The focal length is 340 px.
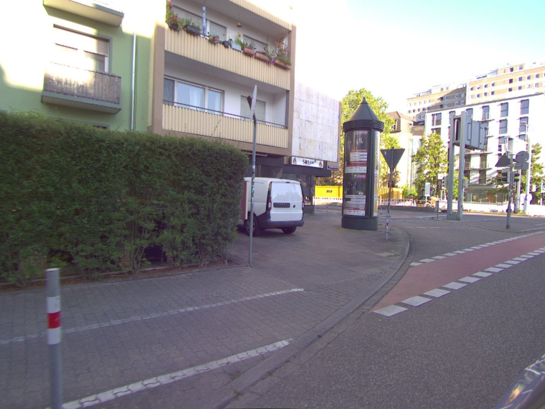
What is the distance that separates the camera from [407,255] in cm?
901

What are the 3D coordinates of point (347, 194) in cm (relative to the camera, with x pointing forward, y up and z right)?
(1441, 40, 318)

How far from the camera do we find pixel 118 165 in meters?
5.35

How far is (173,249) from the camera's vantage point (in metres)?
6.49

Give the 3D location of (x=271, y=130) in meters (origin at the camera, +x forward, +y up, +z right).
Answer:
(15.78, 3.35, -0.05)

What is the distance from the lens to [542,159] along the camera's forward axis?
5446 cm

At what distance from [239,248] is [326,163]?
15.6 metres

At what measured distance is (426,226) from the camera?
691 inches

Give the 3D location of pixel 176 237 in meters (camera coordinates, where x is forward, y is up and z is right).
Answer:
(6.09, -0.57, -1.73)

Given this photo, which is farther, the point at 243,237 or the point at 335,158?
the point at 335,158

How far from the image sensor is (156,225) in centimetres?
651

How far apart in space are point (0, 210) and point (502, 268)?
9.28 meters

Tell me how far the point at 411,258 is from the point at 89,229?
23.6 ft

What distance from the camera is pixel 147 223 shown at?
5802 millimetres

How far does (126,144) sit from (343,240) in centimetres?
705

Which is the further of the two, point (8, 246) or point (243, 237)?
point (243, 237)

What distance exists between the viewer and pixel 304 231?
12.1 metres

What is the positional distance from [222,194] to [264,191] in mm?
3620

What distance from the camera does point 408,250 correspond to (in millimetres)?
9511

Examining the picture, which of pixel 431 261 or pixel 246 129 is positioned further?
pixel 246 129

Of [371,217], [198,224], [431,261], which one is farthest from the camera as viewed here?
[371,217]

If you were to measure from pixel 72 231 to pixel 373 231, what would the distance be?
35.5 ft

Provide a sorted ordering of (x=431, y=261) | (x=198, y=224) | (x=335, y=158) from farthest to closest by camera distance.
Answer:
(x=335, y=158)
(x=431, y=261)
(x=198, y=224)
